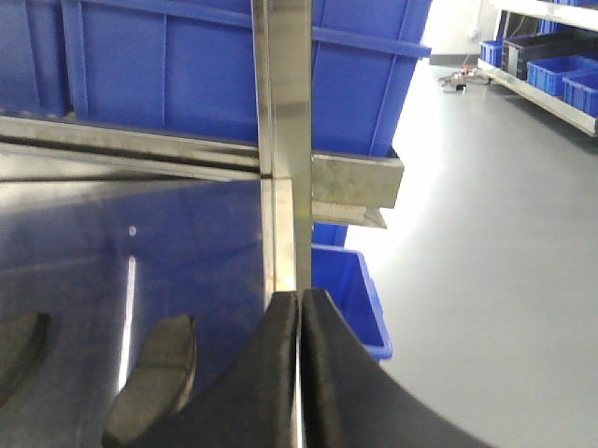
So how far is the point at (34, 434) from the point at (239, 79), in inches? Roughly is fine.
18 inches.
what is distance between the point at (402, 329) and the point at (252, 306)
In inches, please. Roughly is fine.
47 inches.
Which of the point at (481, 234) or the point at (252, 306) is the shorter distance from the camera?
The point at (252, 306).
What's the camera depth reading for the point at (570, 432), in inches? Roughly is fine.
46 inches.
camera to the point at (402, 329) longer than camera to the point at (423, 49)? Return a boolean.
True
